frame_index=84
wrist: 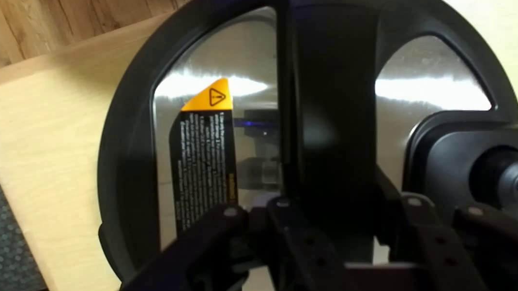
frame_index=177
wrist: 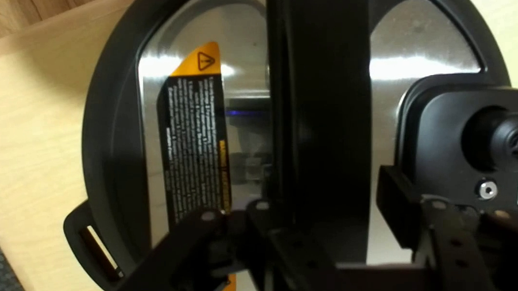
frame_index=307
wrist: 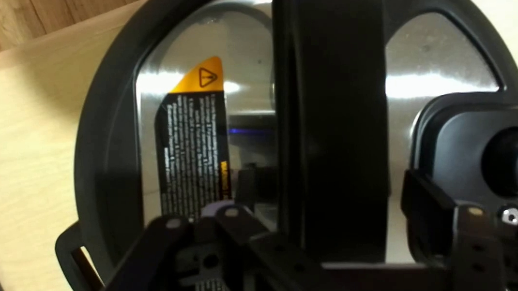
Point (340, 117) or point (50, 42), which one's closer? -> point (340, 117)
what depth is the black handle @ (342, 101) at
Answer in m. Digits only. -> 0.130
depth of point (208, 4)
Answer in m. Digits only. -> 0.169
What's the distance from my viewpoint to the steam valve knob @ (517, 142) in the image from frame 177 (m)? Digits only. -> 0.161
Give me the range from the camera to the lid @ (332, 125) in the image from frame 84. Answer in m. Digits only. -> 0.136
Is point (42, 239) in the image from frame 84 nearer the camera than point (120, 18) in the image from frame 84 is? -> Yes.
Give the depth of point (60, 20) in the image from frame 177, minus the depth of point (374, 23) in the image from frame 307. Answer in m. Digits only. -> 0.325
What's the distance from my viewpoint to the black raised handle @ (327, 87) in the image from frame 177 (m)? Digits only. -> 0.141
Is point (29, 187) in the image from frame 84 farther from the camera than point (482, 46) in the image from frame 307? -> Yes.
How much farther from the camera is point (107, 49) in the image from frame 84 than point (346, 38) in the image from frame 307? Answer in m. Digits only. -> 0.369
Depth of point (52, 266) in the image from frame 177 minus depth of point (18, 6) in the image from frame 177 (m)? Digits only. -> -0.635
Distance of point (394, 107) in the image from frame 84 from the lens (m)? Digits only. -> 0.184
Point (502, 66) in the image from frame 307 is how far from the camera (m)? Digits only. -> 0.181
